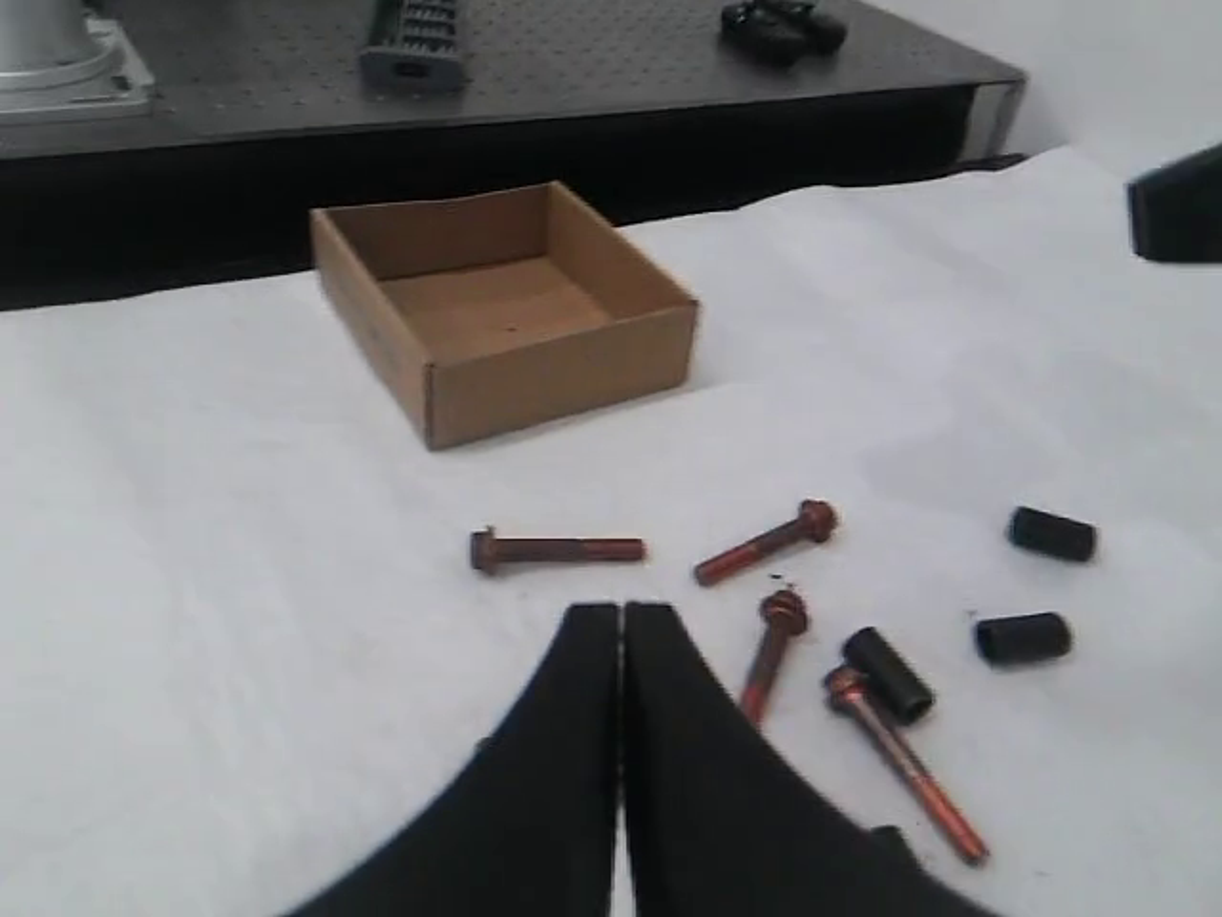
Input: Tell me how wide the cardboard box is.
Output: 17.1 cm
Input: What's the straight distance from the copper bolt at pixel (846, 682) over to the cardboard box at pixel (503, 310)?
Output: 28.5 cm
